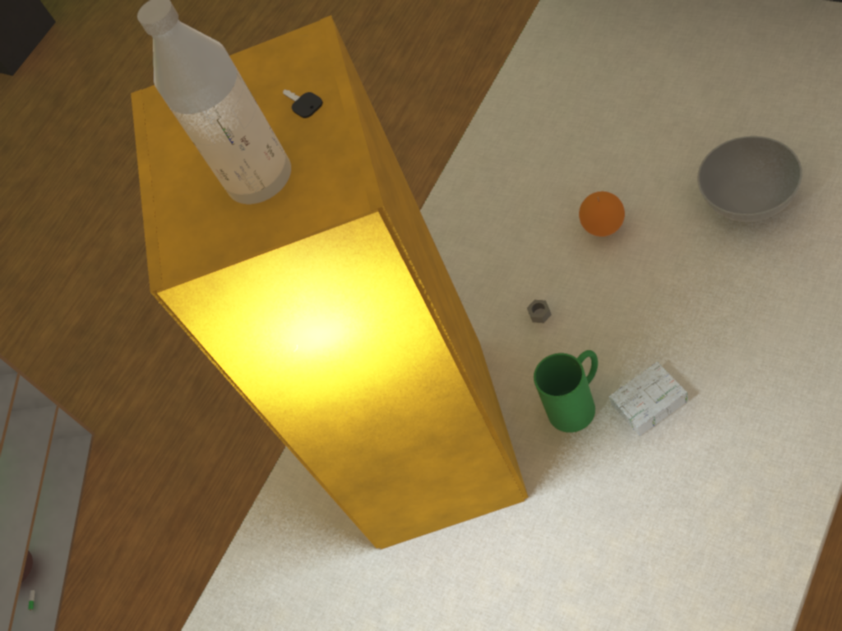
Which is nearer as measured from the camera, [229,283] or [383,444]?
[229,283]

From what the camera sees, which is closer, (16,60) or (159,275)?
(159,275)

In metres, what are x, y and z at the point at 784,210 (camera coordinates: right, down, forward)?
(0.564, -0.163, 1.680)

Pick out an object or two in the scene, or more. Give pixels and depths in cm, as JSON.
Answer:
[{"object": "box", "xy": [649, 398], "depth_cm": 154.3}, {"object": "mug", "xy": [562, 381], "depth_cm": 159.1}]

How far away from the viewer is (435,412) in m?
1.291

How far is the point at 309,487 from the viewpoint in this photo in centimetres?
165.2

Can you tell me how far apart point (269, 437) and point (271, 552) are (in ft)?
3.014

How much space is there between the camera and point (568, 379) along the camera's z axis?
158.7 centimetres

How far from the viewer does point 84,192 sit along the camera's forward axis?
3140 millimetres

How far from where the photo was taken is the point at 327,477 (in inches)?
53.51

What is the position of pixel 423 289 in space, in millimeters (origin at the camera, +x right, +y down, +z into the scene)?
(3, -26, 1098)

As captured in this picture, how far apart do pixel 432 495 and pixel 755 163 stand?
0.753 meters

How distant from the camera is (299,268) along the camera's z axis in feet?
3.353

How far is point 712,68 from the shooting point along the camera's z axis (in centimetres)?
187.0

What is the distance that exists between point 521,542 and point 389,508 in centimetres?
19.7

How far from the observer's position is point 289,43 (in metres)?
1.141

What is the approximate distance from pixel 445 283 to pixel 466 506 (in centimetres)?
32.8
